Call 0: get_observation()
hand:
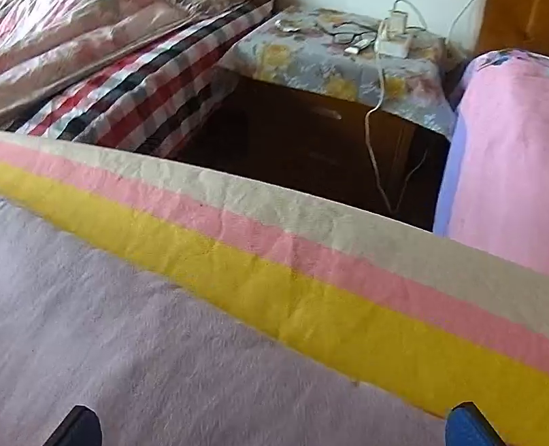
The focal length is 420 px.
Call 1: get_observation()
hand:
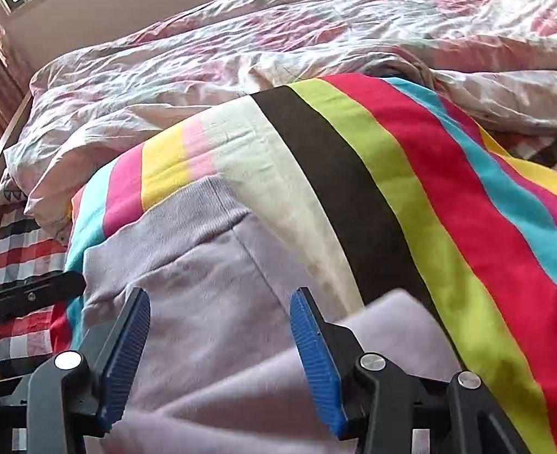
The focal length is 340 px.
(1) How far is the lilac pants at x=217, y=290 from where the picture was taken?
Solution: Depth: 193 mm.
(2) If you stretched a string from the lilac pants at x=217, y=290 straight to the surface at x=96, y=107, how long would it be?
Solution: It comes to 607 mm.
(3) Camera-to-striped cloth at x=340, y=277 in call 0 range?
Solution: The depth is 226 mm.
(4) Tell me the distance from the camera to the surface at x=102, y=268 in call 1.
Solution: It's 226 mm away.
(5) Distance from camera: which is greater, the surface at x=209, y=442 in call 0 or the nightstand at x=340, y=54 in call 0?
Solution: The nightstand at x=340, y=54 in call 0, by depth.
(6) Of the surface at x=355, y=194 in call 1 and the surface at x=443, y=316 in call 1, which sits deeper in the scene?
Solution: The surface at x=355, y=194 in call 1 is deeper.
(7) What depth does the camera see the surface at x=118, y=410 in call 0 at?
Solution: Looks like 165 mm.
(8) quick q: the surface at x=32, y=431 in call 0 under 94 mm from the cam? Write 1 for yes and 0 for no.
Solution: 0
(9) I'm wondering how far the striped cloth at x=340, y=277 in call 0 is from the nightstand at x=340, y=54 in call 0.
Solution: About 840 mm.
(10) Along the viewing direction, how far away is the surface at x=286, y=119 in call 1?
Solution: About 309 mm.
